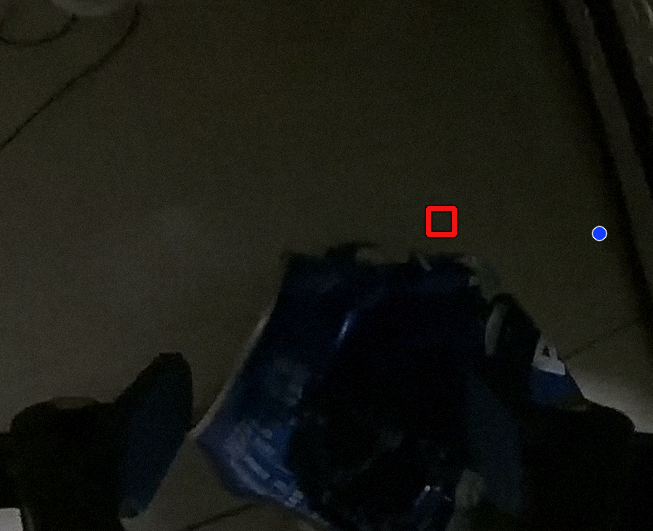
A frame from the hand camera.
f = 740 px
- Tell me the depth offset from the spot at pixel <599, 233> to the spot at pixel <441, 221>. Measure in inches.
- Around -1.4in.
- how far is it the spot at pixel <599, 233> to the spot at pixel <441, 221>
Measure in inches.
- Around 3.0in.
